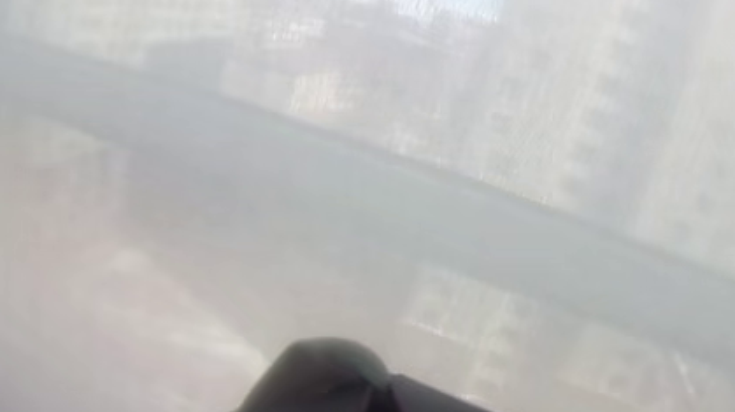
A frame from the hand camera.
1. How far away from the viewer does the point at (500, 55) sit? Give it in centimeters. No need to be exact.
35 cm, roughly.
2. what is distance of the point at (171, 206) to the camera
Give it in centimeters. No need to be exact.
45 cm from the camera.
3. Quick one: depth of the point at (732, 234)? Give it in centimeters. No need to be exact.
Roughly 34 cm.
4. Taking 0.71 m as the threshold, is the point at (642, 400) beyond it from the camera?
no
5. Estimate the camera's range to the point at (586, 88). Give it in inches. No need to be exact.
The depth is 14 in.
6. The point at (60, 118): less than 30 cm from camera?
no
